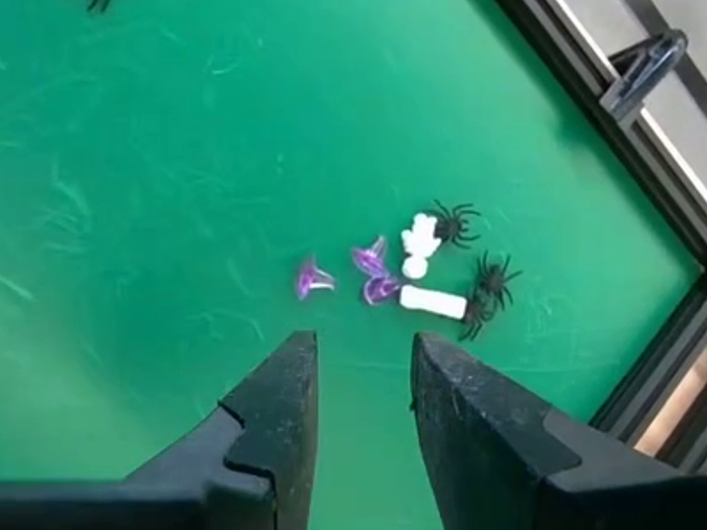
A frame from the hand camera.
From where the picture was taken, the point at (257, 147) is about 29.8 cm away.
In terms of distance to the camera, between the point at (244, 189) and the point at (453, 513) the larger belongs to the point at (244, 189).
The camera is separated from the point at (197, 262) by 28.5 cm.
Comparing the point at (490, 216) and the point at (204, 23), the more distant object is the point at (490, 216).
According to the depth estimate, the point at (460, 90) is 34.1 cm from the camera.
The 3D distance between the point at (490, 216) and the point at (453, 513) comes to 27.3 cm.
